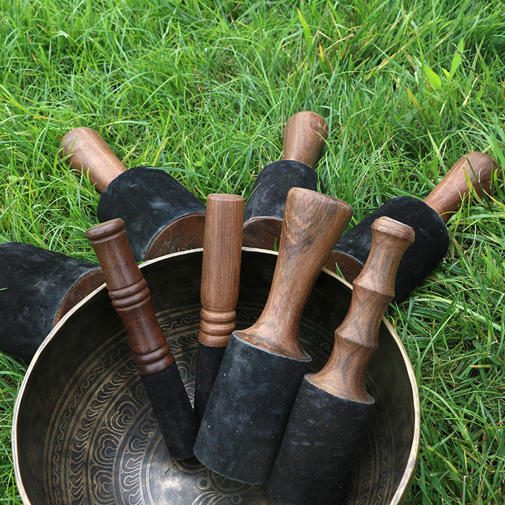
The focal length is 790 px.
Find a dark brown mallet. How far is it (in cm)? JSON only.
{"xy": [270, 349], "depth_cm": 58.3}
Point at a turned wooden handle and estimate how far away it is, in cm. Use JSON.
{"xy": [365, 312], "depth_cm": 57.5}
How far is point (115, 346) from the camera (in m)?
0.680
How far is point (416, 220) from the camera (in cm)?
70.4
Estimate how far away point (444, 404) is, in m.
0.697
